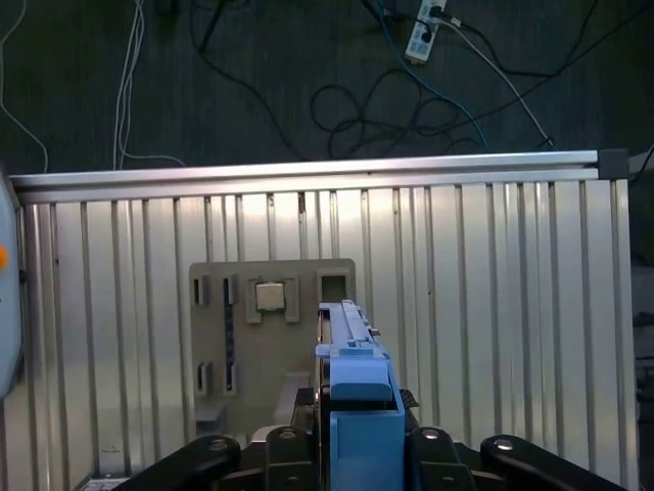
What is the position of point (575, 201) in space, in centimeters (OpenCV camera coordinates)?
(32.0, -6.5, 51.3)

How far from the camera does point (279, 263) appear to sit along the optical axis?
508 mm

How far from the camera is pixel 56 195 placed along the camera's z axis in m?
0.512

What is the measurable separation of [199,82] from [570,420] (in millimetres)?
1364

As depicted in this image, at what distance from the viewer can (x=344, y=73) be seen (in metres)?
1.351

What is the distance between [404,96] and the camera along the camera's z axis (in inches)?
53.36

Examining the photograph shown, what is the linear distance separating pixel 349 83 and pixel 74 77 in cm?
93.8

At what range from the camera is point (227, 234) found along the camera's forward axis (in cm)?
51.6

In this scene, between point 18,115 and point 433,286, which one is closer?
point 433,286

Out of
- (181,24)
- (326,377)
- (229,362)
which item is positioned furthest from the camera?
(181,24)

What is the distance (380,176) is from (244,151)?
93.0 centimetres

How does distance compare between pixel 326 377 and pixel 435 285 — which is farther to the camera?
pixel 435 285

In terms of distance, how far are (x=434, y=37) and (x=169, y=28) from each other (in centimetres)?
89.5

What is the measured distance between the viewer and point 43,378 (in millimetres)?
515

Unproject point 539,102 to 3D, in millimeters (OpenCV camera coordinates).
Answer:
(724, -504, 1361)

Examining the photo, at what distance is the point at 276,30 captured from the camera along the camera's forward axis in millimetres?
1347

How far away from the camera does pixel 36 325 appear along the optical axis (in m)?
0.515

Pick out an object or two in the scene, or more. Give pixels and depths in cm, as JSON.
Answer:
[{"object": "disk", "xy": [352, 373], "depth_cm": 12.1}, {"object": "grey fixture plate", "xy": [271, 348], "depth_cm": 50.7}]
